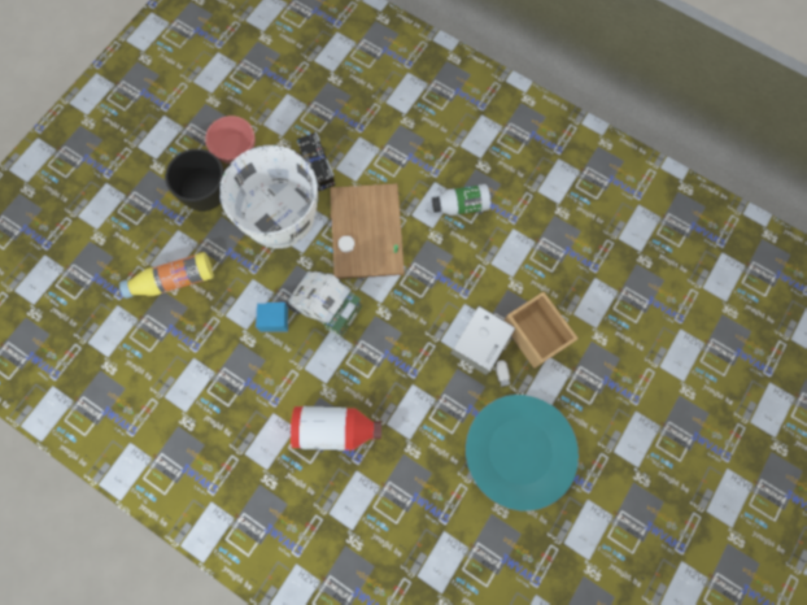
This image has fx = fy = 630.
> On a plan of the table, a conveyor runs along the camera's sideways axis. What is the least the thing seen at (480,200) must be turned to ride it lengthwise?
10°
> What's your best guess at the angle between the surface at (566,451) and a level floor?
12°
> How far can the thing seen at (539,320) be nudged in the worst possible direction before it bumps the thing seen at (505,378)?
3.9 cm
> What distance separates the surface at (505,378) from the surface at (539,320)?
12.5 cm
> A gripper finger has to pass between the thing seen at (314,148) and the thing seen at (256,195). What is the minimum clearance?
1.0 cm
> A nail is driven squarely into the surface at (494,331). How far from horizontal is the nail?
89°
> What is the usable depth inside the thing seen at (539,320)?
5.1 cm
